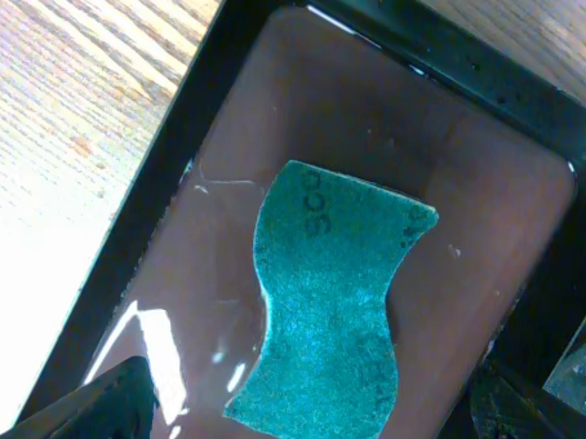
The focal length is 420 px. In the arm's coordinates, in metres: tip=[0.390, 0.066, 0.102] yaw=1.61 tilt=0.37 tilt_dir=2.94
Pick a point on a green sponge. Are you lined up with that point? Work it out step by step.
Green sponge: pixel (324, 304)
Spot straight below the gripper: (294, 295)
Offset right in the image ≈ 0.013 m
Offset up in the image ≈ -0.005 m
Image right, in the arm's axes = (cos(yaw), sin(yaw)) = (cos(1.61), sin(1.61)) = (-0.039, 0.999)
Image up, in the arm's axes = (-sin(yaw), cos(yaw)) = (-0.999, -0.039)
Move = offset right × image right + offset up × image up = 0.013 × (-0.039, 0.999) + (-0.005) × (-0.999, -0.039) = (0.004, 0.013) m
Target = tip + move = (0.390, 0.066) + (0.004, 0.013) = (0.394, 0.079) m
Distance to move = √(0.004² + 0.013²) = 0.014 m
Lined up (within 0.02 m)? 0.014 < 0.02, so yes
